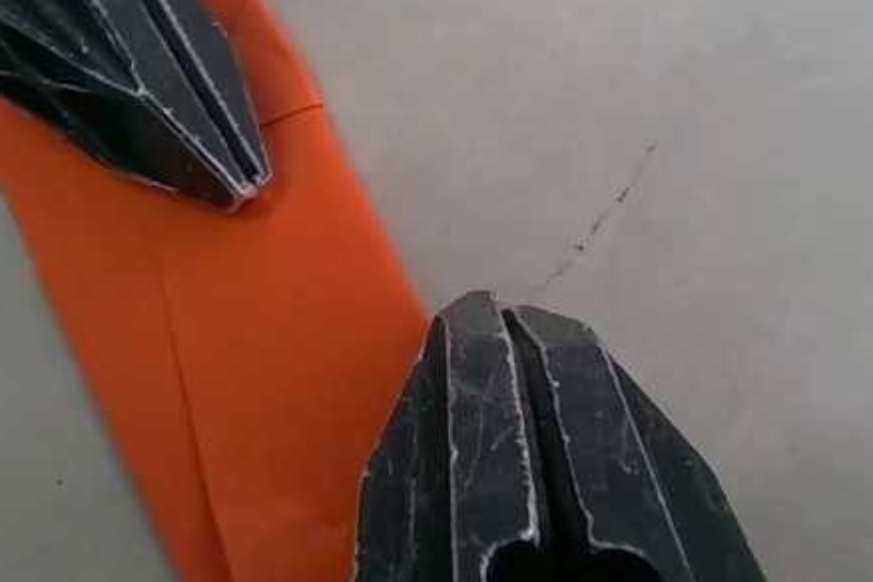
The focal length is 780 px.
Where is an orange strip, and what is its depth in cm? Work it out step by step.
Pixel: (244, 343)
Opposite edges: (88, 385), (388, 246)
Apparent size = √((388 − 88)² + (385 − 246)²) = 331 px
Physical size ≈ 4.3 cm
Depth = focal length × physical size / apparent size = 780 × 4.3 / 331 = 10.1 cm
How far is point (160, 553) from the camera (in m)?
0.089
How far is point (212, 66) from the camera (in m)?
0.104
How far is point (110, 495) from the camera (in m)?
0.092
